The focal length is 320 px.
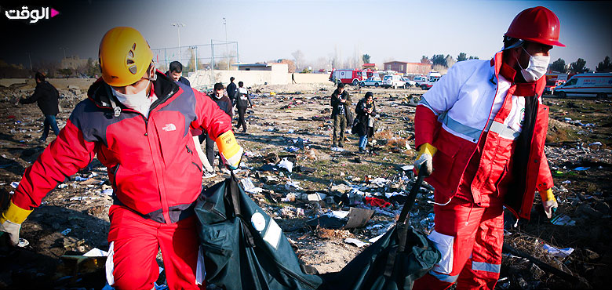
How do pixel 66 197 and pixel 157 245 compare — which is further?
pixel 66 197

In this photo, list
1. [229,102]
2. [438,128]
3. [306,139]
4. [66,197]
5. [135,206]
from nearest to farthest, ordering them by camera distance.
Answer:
[135,206], [438,128], [66,197], [229,102], [306,139]

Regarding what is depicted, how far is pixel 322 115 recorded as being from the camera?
15500 mm

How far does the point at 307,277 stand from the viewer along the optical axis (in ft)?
7.00

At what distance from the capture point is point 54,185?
1902 mm

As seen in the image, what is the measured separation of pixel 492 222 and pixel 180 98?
2.24 meters

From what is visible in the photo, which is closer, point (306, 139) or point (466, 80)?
point (466, 80)

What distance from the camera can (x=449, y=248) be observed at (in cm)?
209

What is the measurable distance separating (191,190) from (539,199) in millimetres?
5129

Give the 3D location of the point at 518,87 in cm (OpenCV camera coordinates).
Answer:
(140, -38, 213)

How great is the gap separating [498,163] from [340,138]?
728 centimetres

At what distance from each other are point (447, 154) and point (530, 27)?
0.94m

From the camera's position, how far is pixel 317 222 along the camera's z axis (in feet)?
14.1

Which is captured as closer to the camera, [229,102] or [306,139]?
[229,102]

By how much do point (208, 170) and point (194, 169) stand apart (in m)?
4.51

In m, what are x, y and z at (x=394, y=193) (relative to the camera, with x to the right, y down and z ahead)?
(1.54, 0.84, 5.65)

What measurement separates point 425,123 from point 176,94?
1.65 meters

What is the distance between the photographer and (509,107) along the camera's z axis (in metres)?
2.10

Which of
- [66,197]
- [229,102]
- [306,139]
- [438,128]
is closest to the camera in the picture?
[438,128]

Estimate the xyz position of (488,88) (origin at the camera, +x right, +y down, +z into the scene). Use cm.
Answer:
(117, -37, 208)

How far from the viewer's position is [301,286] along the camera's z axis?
2086mm

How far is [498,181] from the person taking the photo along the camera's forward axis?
7.14ft

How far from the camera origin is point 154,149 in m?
1.90
